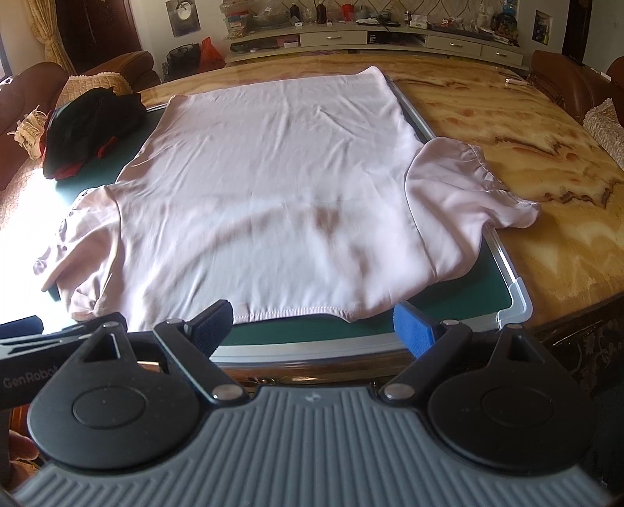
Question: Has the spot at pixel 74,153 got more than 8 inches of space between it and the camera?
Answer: Yep.

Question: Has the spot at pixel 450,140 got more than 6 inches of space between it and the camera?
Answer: Yep.

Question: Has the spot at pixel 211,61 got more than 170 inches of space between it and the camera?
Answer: Nope.

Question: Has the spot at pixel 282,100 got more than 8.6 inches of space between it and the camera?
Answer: Yep.

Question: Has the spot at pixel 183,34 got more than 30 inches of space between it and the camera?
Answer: Yep.

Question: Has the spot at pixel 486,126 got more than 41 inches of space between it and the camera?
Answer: Nope.

